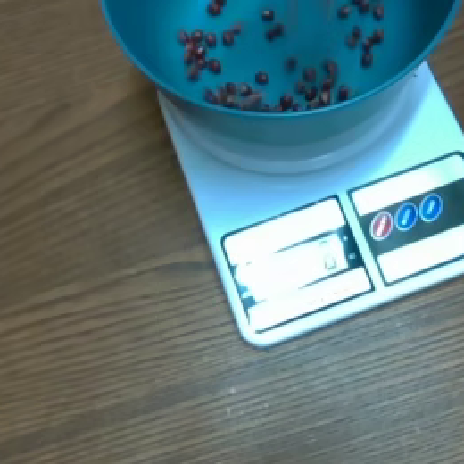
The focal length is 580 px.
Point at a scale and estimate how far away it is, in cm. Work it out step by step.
Location: (350, 218)
Edge pixels: (202, 224), (461, 132)
Apparent size = sqrt((461 - 202)^2 + (224 - 132)^2) = 275 px
Real size: about 15.0 cm
Depth = focal length * real size / apparent size = 580 * 15.0 / 275 = 31.6 cm
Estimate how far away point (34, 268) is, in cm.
33.2
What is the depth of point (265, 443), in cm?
29.9
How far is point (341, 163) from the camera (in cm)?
31.4
